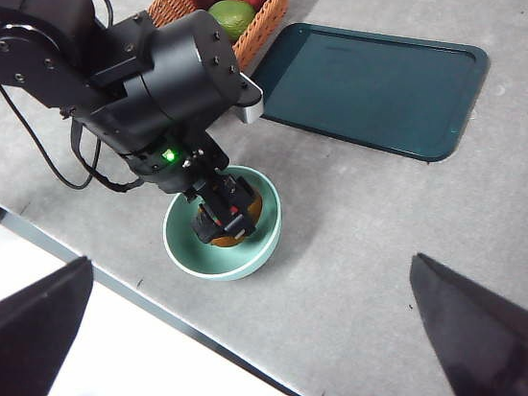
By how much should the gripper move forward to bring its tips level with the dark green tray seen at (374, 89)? Something like 16.0 inches.
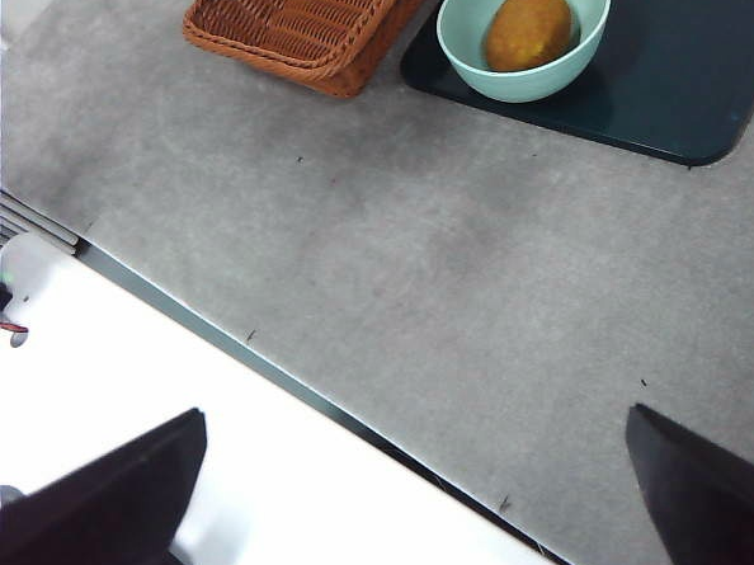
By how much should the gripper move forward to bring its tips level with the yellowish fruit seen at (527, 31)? Something like 13.3 inches.
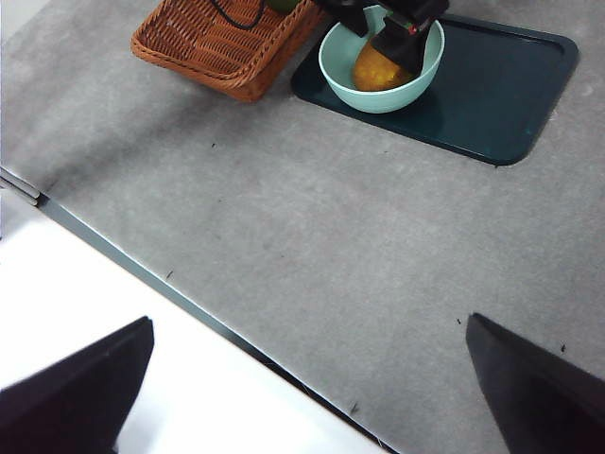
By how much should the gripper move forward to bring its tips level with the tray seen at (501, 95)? Something like 13.1 inches.
